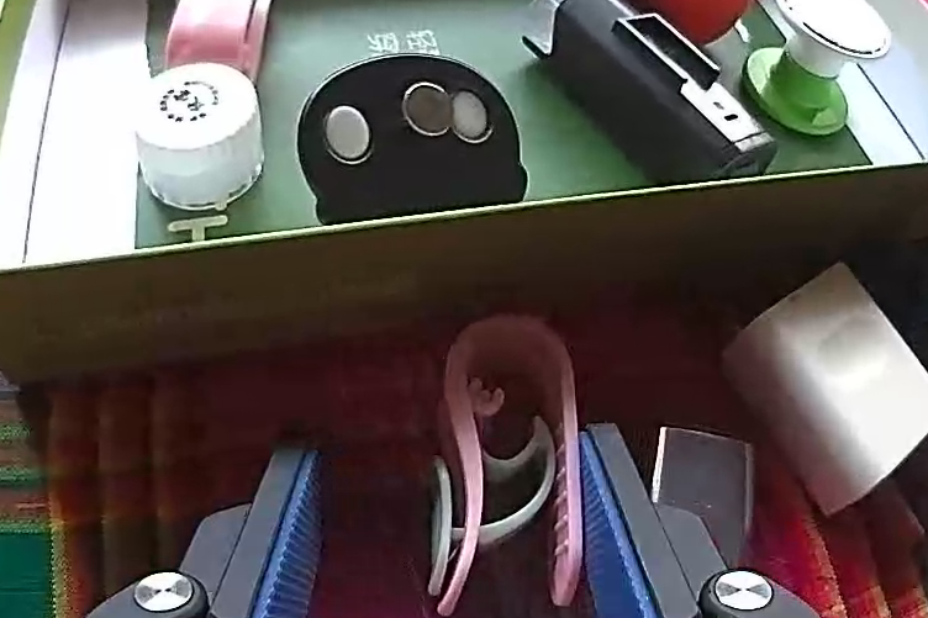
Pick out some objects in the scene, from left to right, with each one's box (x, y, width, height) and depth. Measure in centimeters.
white cylinder: [135, 63, 128, 148]; 14.3 cm
pink clip: [438, 316, 144, 300]; 13.4 cm

